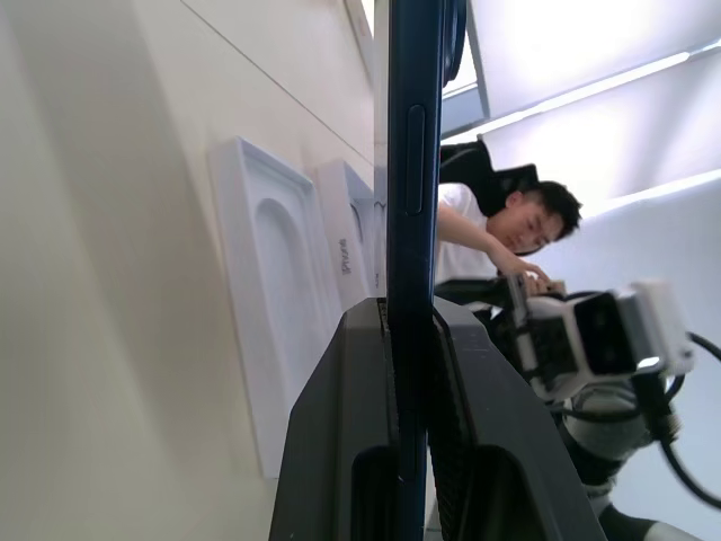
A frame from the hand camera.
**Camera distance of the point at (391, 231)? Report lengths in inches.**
3.1 inches.

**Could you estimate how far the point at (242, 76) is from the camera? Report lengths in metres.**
0.279 metres.

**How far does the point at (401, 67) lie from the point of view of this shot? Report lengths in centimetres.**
7.4 centimetres.

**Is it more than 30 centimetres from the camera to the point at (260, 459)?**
No.

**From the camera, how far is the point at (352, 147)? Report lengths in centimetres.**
48.9 centimetres.

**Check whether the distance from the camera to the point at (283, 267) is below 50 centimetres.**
Yes.

